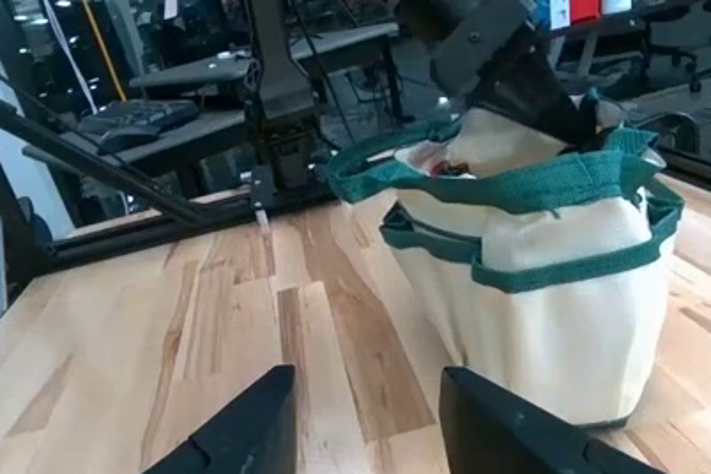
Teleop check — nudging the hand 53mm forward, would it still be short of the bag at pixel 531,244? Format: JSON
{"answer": true}
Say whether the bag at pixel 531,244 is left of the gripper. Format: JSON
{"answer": false}
